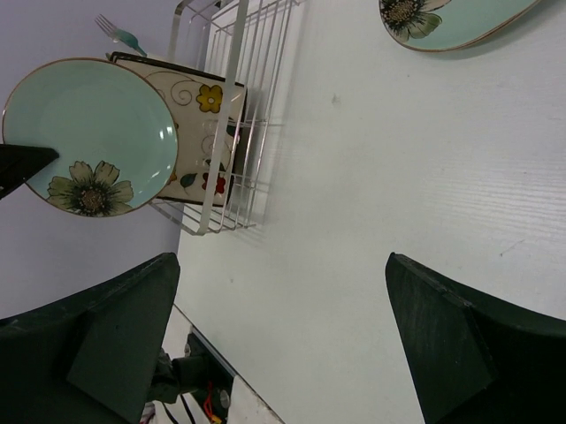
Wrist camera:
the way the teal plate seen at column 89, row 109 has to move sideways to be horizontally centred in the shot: right.
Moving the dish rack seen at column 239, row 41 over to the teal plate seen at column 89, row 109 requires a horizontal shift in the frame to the left.
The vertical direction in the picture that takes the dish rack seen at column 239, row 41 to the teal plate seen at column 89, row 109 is down.
